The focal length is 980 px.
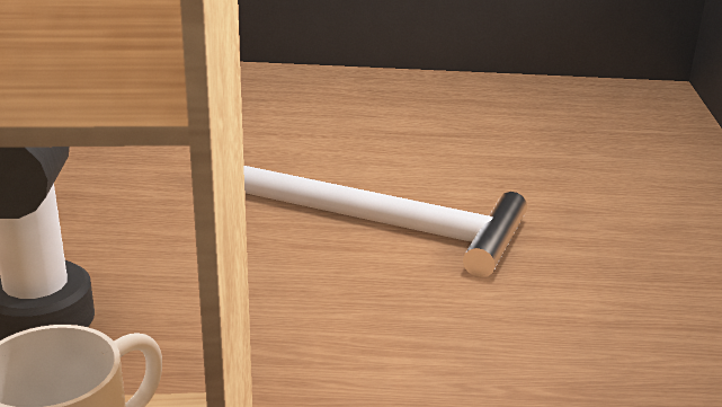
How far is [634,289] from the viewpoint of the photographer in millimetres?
776

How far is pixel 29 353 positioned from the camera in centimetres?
56.2

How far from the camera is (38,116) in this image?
29.2 cm

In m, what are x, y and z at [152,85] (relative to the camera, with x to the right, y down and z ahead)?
(-0.067, -0.038, 0.317)

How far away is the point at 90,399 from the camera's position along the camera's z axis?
1.671 ft

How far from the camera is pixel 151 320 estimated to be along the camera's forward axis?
28.39 inches

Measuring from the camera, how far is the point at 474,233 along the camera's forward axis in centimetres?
82.0

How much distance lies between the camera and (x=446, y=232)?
2.727 ft

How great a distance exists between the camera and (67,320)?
2.244 ft

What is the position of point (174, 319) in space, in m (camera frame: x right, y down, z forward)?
(-0.138, 0.086, 0.723)

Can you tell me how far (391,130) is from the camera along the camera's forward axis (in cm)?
104.6

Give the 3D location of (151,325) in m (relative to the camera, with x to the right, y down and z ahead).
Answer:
(-0.153, 0.089, 0.716)
